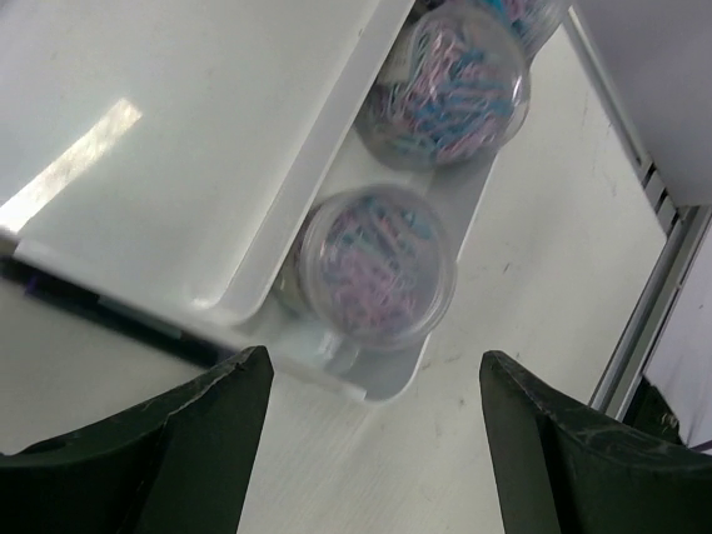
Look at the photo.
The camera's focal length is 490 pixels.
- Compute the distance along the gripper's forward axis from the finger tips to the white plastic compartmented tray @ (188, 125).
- ~79 mm.
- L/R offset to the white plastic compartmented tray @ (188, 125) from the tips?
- 68 mm to the left.
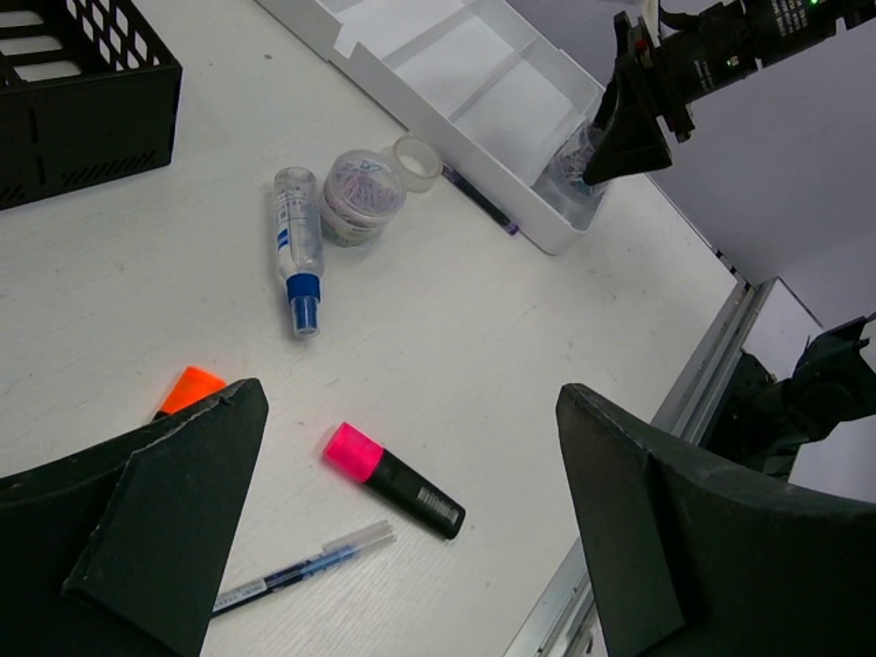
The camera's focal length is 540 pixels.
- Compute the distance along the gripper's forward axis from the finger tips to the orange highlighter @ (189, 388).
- ~90 mm.
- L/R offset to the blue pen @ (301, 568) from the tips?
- 66 mm to the left.
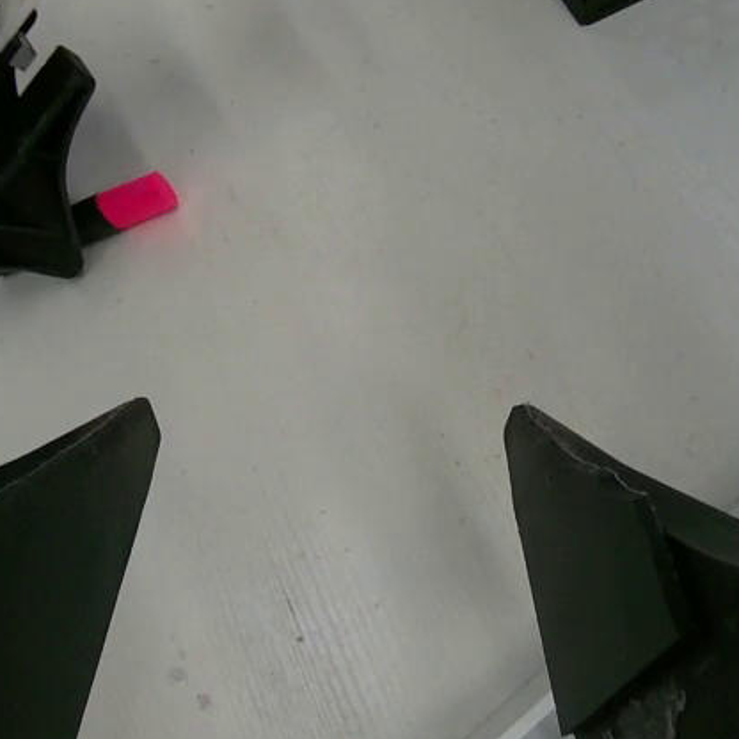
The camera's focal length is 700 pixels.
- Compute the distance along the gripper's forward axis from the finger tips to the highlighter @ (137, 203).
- ~194 mm.
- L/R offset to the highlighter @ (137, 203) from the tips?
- 107 mm to the left.
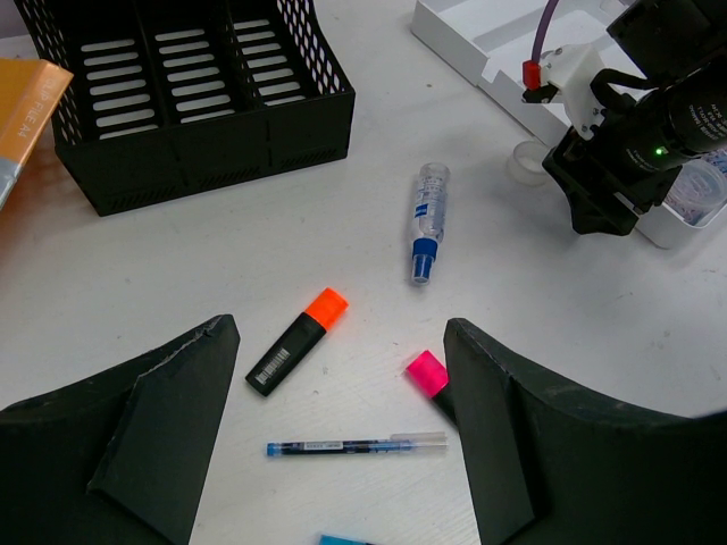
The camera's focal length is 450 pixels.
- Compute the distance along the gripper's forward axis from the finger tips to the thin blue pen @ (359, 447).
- ~33 mm.
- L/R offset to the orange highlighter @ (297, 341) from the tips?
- 43 mm to the left.
